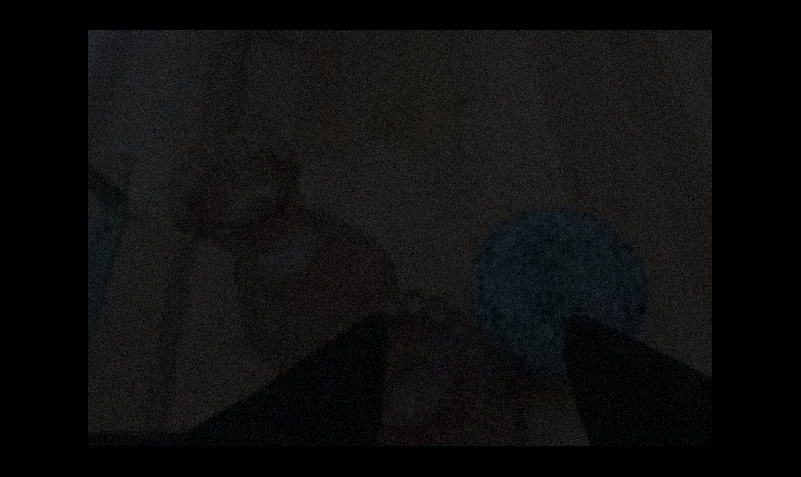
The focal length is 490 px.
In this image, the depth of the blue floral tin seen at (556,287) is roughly 0.168 meters.
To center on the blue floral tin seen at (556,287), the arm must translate right.
